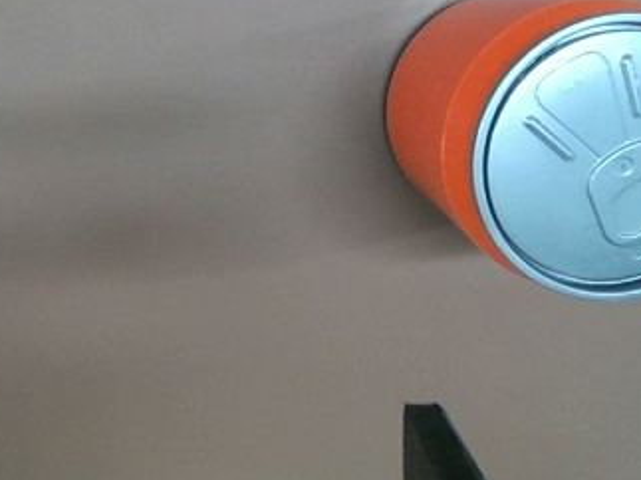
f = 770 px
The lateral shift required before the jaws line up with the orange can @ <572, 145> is 20.4cm right.
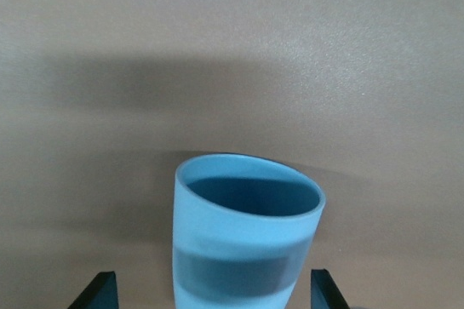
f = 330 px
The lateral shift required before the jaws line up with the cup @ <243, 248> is 1.4cm right.
